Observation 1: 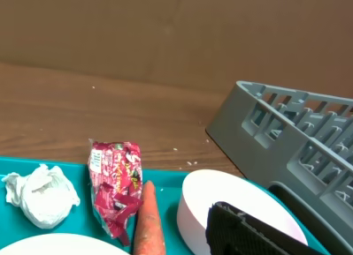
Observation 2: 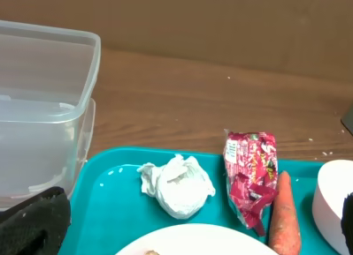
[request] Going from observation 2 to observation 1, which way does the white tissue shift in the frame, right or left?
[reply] left
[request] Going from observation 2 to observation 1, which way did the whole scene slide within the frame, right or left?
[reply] left
